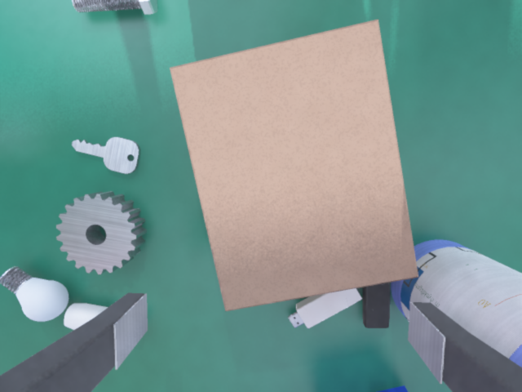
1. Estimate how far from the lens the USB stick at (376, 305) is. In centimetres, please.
The camera is 17.9cm from the USB stick at (376, 305).
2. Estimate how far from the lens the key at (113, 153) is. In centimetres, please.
The camera is 17.9cm from the key at (113, 153).
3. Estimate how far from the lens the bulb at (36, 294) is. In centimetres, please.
The camera is 17.4cm from the bulb at (36, 294).
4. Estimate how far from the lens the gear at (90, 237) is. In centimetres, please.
The camera is 17.8cm from the gear at (90, 237).
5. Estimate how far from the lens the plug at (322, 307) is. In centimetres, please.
The camera is 18.0cm from the plug at (322, 307).
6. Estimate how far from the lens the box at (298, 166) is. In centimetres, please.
The camera is 12.7cm from the box at (298, 166).
